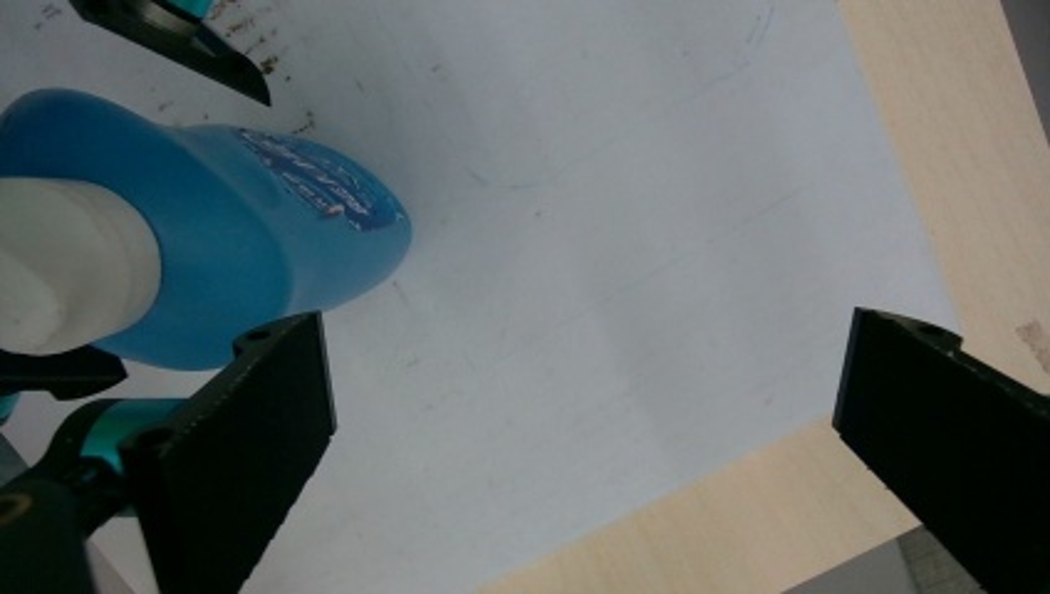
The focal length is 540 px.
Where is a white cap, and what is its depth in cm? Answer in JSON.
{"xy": [78, 241], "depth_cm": 9.4}
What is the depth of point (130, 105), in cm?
27.0
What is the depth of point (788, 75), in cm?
27.6
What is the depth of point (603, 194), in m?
0.28
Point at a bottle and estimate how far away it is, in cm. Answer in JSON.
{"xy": [194, 231], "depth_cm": 11.7}
